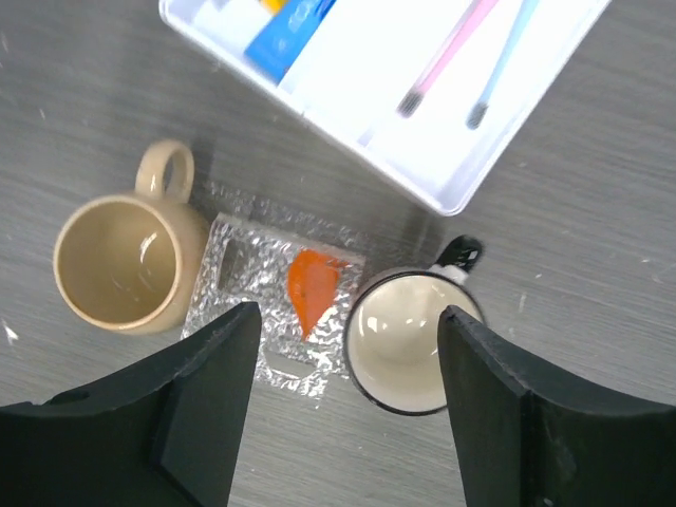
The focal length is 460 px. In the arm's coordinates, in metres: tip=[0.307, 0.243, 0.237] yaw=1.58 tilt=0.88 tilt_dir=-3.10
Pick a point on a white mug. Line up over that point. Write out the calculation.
White mug: pixel (392, 363)
Spot straight below the gripper: (356, 288)
Error right in the image ~ 0.023 m
Error up in the image ~ -0.049 m
Image right, in the arm's axes = (cos(yaw), sin(yaw)) = (cos(1.58), sin(1.58)) = (-0.009, 1.000)
Image up, in the arm's axes = (-sin(yaw), cos(yaw)) = (-1.000, -0.009)
Move = error right * image right + error up * image up = 0.023 * (-0.009, 1.000) + (-0.049) * (-1.000, -0.009) = (0.049, 0.023) m
New position = tip + move = (0.307, 0.243) + (0.049, 0.023) = (0.356, 0.266) m
Distance to move = sqrt(0.049**2 + 0.023**2) = 0.054 m
Lined up to begin with (within 0.02 m)? 0.054 >= 0.02, so no
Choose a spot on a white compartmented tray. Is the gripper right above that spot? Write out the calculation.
White compartmented tray: pixel (374, 44)
Spot straight below the gripper: (356, 288)
Error right in the image ~ 0.012 m
Error up in the image ~ 0.192 m
Image right, in the arm's axes = (cos(yaw), sin(yaw)) = (cos(1.58), sin(1.58)) = (-0.009, 1.000)
Image up, in the arm's axes = (-sin(yaw), cos(yaw)) = (-1.000, -0.009)
Move = error right * image right + error up * image up = 0.012 * (-0.009, 1.000) + 0.192 * (-1.000, -0.009) = (-0.192, 0.010) m
New position = tip + move = (0.307, 0.243) + (-0.192, 0.010) = (0.115, 0.253) m
Distance to move = sqrt((-0.192)**2 + 0.010**2) = 0.192 m
Lined up (within 0.02 m)? 0.192 >= 0.02, so no
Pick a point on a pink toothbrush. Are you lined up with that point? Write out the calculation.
Pink toothbrush: pixel (445, 52)
Spot straight below the gripper: (356, 288)
Error right in the image ~ 0.068 m
Error up in the image ~ 0.185 m
Image right, in the arm's axes = (cos(yaw), sin(yaw)) = (cos(1.58), sin(1.58)) = (-0.009, 1.000)
Image up, in the arm's axes = (-sin(yaw), cos(yaw)) = (-1.000, -0.009)
Move = error right * image right + error up * image up = 0.068 * (-0.009, 1.000) + 0.185 * (-1.000, -0.009) = (-0.186, 0.066) m
New position = tip + move = (0.307, 0.243) + (-0.186, 0.066) = (0.121, 0.309) m
Distance to move = sqrt((-0.186)**2 + 0.066**2) = 0.197 m
Lined up (within 0.02 m)? 0.197 >= 0.02, so no
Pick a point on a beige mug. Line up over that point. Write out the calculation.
Beige mug: pixel (131, 242)
Spot straight below the gripper: (356, 288)
Error right in the image ~ -0.174 m
Error up in the image ~ 0.032 m
Image right, in the arm's axes = (cos(yaw), sin(yaw)) = (cos(1.58), sin(1.58)) = (-0.009, 1.000)
Image up, in the arm's axes = (-sin(yaw), cos(yaw)) = (-1.000, -0.009)
Move = error right * image right + error up * image up = -0.174 * (-0.009, 1.000) + 0.032 * (-1.000, -0.009) = (-0.030, -0.174) m
New position = tip + move = (0.307, 0.243) + (-0.030, -0.174) = (0.277, 0.069) m
Distance to move = sqrt((-0.030)**2 + (-0.174)**2) = 0.177 m
Lined up to begin with (within 0.02 m)? 0.177 >= 0.02, so no
